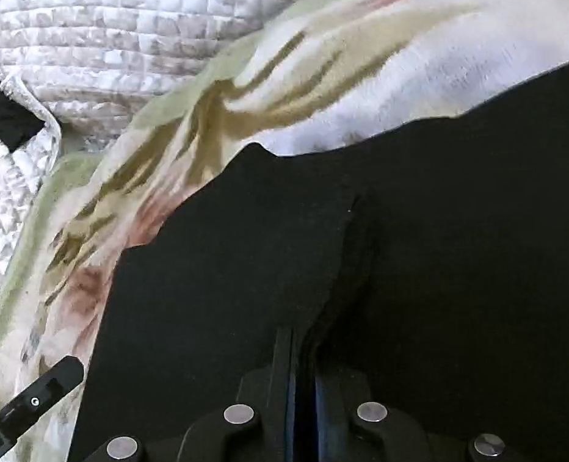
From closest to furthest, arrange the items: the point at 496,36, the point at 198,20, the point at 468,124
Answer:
the point at 468,124, the point at 496,36, the point at 198,20

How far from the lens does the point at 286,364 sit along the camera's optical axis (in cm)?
9.5

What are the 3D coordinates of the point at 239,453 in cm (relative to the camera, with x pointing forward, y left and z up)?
(6.7, 1.0, -4.6)

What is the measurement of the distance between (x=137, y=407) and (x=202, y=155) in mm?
218

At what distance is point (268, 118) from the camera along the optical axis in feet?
0.840

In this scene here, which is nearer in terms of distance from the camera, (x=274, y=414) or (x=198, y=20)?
(x=274, y=414)

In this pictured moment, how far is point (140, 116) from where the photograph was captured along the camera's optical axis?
1.449 ft

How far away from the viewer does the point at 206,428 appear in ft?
0.234

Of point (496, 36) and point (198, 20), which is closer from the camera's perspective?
point (496, 36)

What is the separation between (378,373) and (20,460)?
15.37 inches

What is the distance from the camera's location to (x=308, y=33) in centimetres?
25.2

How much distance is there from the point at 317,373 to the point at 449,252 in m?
0.051

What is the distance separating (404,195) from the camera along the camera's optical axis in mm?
121

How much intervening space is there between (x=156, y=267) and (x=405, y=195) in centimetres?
14.6

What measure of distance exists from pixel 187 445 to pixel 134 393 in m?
0.124

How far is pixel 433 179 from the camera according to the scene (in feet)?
0.378

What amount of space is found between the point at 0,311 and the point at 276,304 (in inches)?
19.34

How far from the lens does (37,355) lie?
321mm

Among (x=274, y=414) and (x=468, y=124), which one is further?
(x=468, y=124)

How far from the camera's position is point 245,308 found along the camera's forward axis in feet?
0.476

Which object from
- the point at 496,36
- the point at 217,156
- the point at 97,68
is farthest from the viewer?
the point at 97,68

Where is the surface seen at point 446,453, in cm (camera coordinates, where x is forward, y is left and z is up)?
(6.4, -3.4, -4.7)

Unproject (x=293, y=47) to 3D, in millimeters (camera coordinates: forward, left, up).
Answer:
(260, -6, 139)
